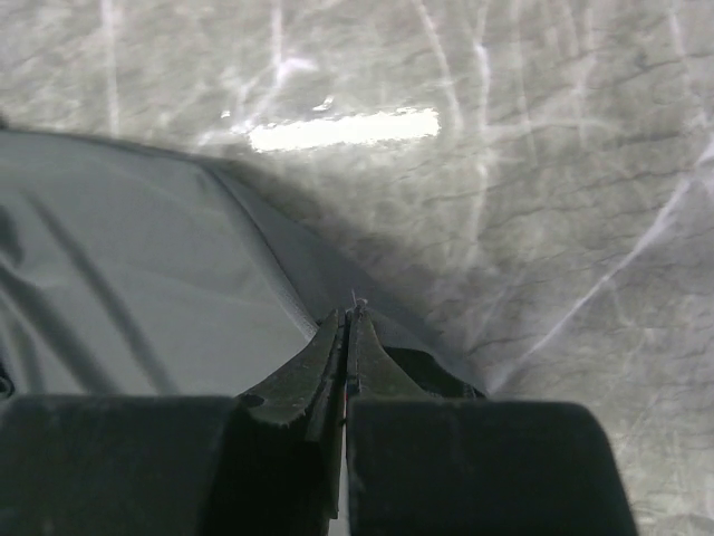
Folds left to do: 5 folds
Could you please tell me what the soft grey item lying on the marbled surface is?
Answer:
A piece of fabric, likely a garment
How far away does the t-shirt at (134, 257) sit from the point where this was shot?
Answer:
28.9 cm
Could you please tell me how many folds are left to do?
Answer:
There are 5 folds left to do.
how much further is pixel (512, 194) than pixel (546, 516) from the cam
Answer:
14.7 cm
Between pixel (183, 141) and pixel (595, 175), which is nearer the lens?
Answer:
pixel (595, 175)
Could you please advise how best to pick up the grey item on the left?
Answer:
Pinch its edge gently and lift slowly
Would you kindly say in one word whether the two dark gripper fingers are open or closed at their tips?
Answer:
Closed
